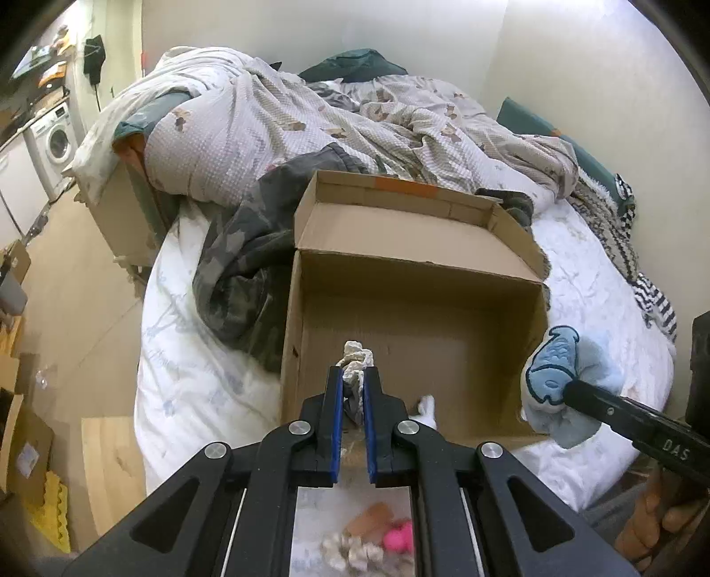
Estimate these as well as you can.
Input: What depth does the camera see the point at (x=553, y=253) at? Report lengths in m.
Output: 0.543
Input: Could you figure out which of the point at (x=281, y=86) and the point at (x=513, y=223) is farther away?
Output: point at (x=281, y=86)
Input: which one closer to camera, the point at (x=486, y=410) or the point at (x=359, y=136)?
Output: point at (x=486, y=410)
